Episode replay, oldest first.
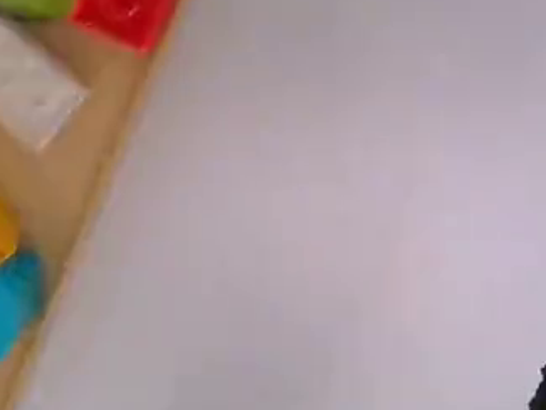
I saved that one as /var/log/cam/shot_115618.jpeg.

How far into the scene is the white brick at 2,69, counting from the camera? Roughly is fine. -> 251 mm
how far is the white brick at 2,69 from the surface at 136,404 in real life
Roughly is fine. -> 168 mm
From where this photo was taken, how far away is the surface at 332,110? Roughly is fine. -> 272 mm
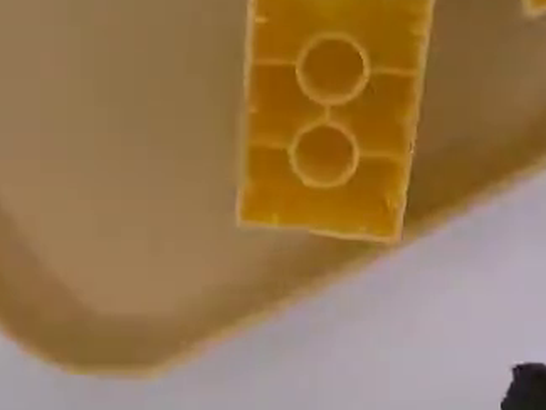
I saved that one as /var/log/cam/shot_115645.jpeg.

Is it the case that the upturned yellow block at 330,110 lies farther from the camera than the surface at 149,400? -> no
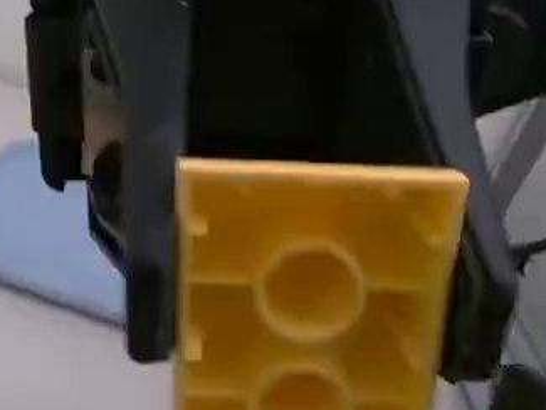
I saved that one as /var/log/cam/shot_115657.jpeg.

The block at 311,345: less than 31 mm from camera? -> no
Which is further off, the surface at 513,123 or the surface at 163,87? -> the surface at 513,123
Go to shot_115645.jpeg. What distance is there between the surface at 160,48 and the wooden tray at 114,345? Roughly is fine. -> 78 mm
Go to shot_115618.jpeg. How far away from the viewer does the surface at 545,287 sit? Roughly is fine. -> 296 mm
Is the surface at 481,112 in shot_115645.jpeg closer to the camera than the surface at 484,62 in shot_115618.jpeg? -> yes
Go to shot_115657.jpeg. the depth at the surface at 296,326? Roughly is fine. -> 69 mm
